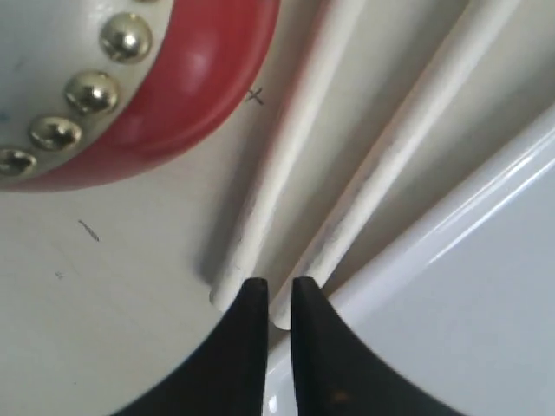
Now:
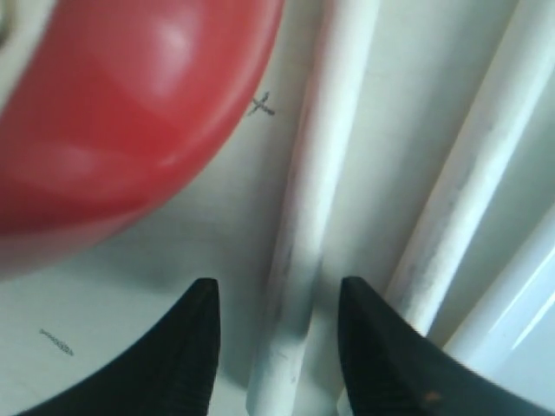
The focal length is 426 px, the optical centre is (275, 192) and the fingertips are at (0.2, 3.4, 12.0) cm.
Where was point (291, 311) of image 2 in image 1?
[249, 241]
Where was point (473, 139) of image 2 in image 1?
[380, 149]
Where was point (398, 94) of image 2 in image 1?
[347, 109]
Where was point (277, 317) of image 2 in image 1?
[239, 242]
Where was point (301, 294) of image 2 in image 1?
[257, 231]
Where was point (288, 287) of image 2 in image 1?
[249, 225]
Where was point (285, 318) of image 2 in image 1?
[244, 244]
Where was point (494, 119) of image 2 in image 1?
[395, 138]
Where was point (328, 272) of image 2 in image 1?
[278, 218]
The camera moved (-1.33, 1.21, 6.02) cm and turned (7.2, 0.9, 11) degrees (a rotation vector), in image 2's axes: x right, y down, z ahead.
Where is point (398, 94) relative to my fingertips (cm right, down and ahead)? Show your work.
Same point in image 1: (347, 109)
Lens distortion: small
With the camera's turn undone = (347, 109) rotated by (-7.2, -0.9, -11) degrees = (327, 152)
Parallax in x = 327 - 398 = -71 px
Pixels from centre = 327 - 275 = 52 px
Depth = (focal length * move right - pixels from centre * move ahead) / parallax = (426 * (-1.33) - 52 * 6.02) / (-71) = (-566.58 - 313.04) / (-71) = -879.62 / (-71) = 12.4 cm
Right of the camera = (x - centre x) * depth / focal length = (398 - 275) * 12.4 / 426 = 3.6 cm
Down from the camera = (y - centre y) * depth / focal length = (94 - 192) * 12.4 / 426 = -2.9 cm
Offset = (right, down, depth) - fingertips = (3.6, -2.9, 12.4) - (0.2, 3.4, 12.0) = (3.4, -6.3, 0.4) cm
Is that point where the fingertips would close? no
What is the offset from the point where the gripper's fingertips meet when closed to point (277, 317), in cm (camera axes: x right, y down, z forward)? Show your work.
Same point in image 1: (239, 242)
Lens distortion: small
With the camera's turn undone = (239, 242) rotated by (-7.2, -0.9, -11) degrees = (247, 304)
Parallax in x = 247 - 277 = -30 px
Pixels from centre = 247 - 275 = -28 px
Depth = (focal length * move right - pixels from centre * move ahead) / parallax = (426 * (-1.33) - (-28) * 6.02) / (-30) = (-566.58 - (-168.56)) / (-30) = -398.02 / (-30) = 13.3 cm
Right of the camera = (x - centre x) * depth / focal length = (277 - 275) * 13.3 / 426 = 0.1 cm
Down from the camera = (y - centre y) * depth / focal length = (317 - 192) * 13.3 / 426 = 3.9 cm
Offset = (right, down, depth) - fingertips = (0.1, 3.9, 13.3) - (0.2, 3.4, 12.0) = (-0.1, 0.5, 1.3) cm
Is that point where the fingertips would close? maybe
